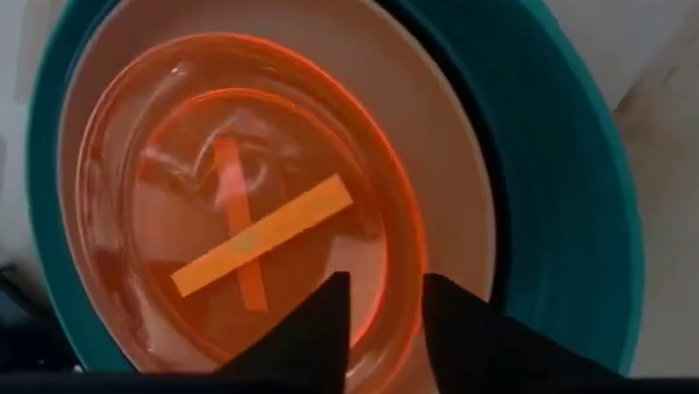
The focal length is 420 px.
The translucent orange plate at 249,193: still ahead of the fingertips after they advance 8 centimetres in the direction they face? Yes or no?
no

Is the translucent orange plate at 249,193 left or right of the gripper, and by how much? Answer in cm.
4.9 to the left

